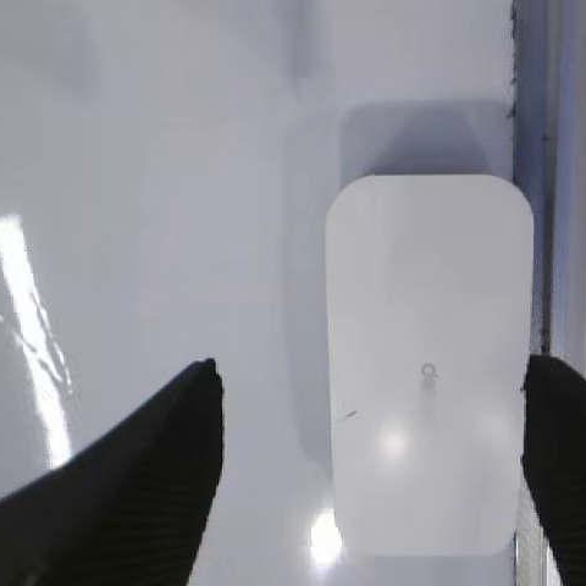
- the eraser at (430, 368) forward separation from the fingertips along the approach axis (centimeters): 6
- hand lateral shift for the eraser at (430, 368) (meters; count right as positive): 0.02
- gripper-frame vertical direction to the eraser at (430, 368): down
